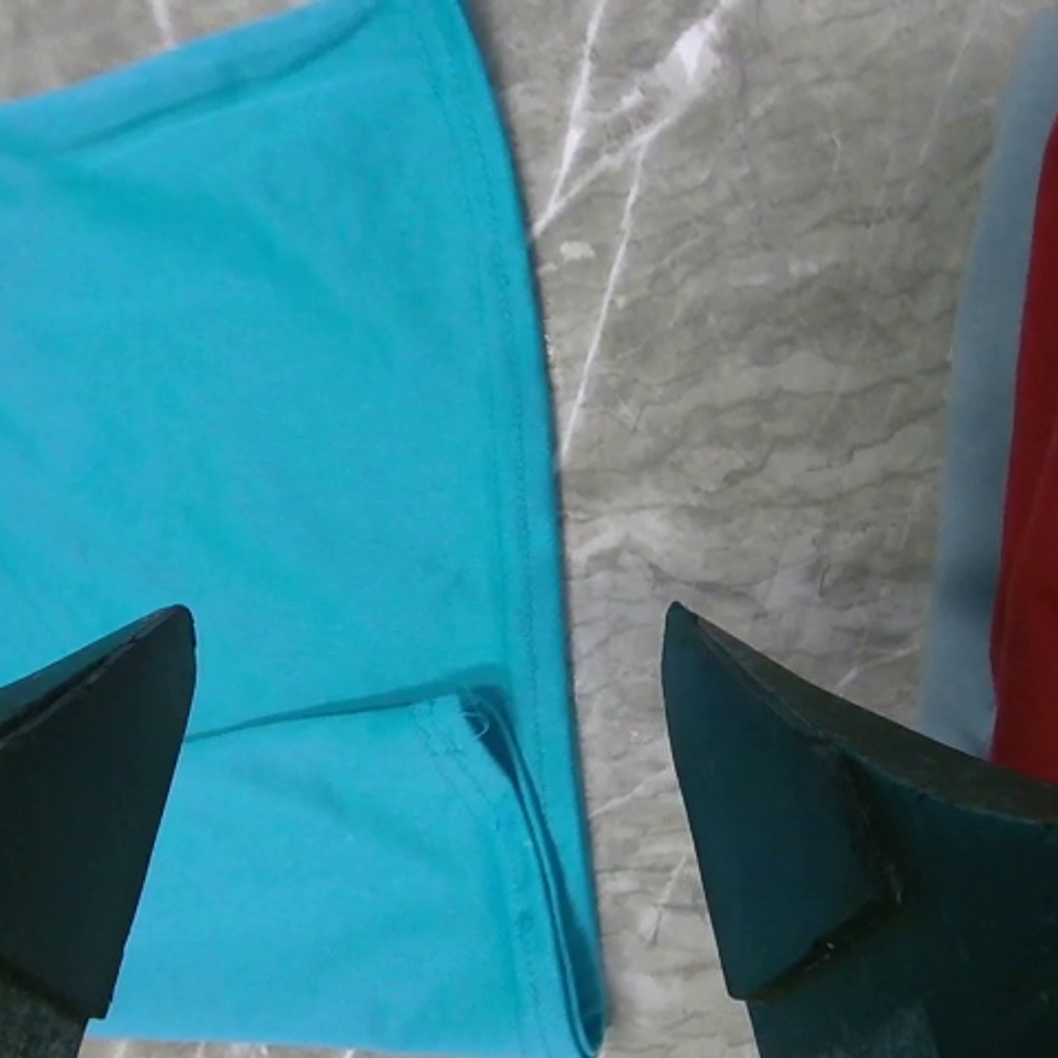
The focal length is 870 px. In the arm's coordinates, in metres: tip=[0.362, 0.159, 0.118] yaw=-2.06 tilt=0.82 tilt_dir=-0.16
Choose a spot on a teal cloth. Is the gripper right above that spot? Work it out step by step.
Teal cloth: at (175, 329)
Spot straight below the gripper: (554, 552)
Gap right in the picture ≈ -0.121 m
Gap up in the picture ≈ 0.065 m
Picture right, in the arm's axes = (cos(yaw), sin(yaw)) = (cos(-2.06), sin(-2.06)) = (-0.470, -0.883)
Picture up, in the arm's axes = (-sin(yaw), cos(yaw)) = (0.883, -0.470)
Move = gap right · picture right + gap up · picture up = -0.121 · (-0.470, -0.883) + 0.065 · (0.883, -0.470) = (0.114, 0.076) m
New position = tip + move = (0.362, 0.159) + (0.114, 0.076) = (0.476, 0.235) m
Length of the move = √(0.114² + 0.076²) = 0.137 m
Lined up (within 0.02 m)? 0.137 ≥ 0.02, so no
